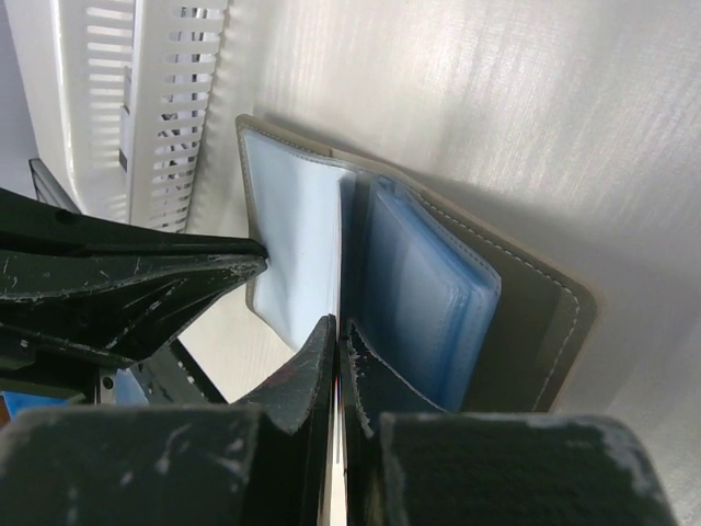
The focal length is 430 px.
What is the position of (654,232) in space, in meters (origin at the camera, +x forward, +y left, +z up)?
(0.092, -0.066, 0.007)

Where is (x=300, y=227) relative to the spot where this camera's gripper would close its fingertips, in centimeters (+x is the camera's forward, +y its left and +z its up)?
(2.3, 1.6, 3.6)

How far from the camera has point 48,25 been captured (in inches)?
15.16

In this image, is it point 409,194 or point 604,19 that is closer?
point 604,19

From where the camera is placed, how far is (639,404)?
0.103m

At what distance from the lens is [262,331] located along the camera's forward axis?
23.9 centimetres

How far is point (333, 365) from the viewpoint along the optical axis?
10.5cm

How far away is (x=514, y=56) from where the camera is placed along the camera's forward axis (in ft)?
0.342

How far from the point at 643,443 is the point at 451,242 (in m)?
0.068

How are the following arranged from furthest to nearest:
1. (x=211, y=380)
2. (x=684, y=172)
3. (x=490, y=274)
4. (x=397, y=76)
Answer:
(x=211, y=380) → (x=397, y=76) → (x=490, y=274) → (x=684, y=172)

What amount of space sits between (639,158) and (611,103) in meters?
0.013

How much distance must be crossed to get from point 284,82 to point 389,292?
97 mm

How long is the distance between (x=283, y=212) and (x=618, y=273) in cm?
12.2

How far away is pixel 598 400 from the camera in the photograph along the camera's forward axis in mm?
110

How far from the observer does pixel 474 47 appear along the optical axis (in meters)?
0.111

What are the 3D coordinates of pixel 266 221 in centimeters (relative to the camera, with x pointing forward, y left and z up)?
(19.2, 3.7, 2.0)

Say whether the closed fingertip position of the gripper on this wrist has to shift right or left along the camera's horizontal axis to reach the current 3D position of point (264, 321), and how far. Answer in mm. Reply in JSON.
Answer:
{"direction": "left", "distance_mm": 41}

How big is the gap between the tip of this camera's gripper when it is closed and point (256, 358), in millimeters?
121

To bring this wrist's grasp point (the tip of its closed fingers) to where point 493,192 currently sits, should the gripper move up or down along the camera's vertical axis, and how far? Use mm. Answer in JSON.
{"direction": "up", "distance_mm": 41}

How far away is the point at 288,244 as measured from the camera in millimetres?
183

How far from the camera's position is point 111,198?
1.023ft

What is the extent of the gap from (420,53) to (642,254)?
79 millimetres

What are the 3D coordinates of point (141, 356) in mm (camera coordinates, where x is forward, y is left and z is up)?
(208, 102, -44)

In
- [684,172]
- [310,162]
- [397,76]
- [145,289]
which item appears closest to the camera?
[684,172]

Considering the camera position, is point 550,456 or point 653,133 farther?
point 653,133

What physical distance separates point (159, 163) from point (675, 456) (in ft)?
0.753

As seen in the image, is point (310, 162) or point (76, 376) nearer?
point (310, 162)
